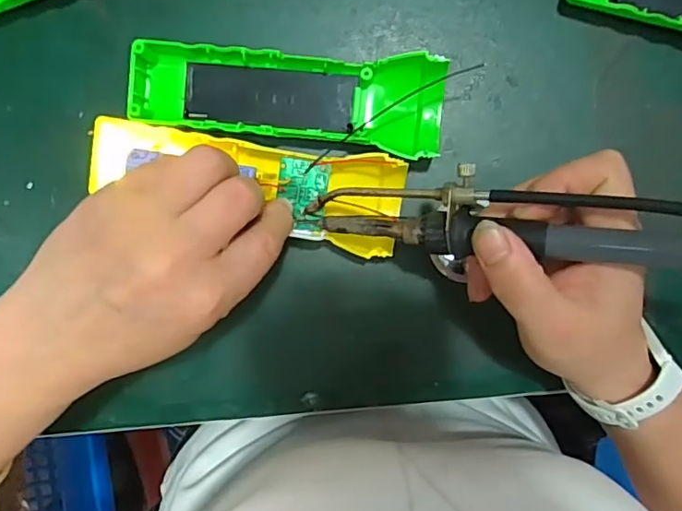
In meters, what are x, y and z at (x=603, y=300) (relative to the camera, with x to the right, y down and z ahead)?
(0.112, 0.019, 0.236)

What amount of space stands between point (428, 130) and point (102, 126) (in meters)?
0.172

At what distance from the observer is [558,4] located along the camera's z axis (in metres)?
0.305

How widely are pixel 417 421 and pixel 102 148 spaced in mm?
240

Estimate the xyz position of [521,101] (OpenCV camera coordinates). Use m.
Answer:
(0.100, -0.084, 0.308)

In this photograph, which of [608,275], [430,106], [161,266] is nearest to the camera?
[161,266]

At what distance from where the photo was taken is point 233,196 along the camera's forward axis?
22.3 cm

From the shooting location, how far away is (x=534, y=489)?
23.1 centimetres

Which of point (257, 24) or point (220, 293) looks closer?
point (220, 293)

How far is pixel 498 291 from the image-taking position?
229 millimetres

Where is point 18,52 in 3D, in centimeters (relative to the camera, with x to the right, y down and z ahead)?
(-17.6, -11.1, 31.2)

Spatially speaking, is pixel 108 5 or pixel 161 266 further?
pixel 108 5

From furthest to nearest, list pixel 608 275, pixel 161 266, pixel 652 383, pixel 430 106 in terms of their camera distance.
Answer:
pixel 430 106, pixel 652 383, pixel 608 275, pixel 161 266

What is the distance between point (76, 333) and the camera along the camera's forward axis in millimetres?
223

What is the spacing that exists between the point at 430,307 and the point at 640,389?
0.368ft

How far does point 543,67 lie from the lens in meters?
0.306

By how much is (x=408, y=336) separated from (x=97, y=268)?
0.177 m

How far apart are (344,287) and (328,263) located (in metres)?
0.017

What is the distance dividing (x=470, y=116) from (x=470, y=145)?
1.6cm

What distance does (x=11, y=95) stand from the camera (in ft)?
1.028

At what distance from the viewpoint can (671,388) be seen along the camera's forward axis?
260 mm

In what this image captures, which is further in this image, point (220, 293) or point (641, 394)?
point (641, 394)

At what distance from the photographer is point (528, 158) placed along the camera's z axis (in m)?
0.310
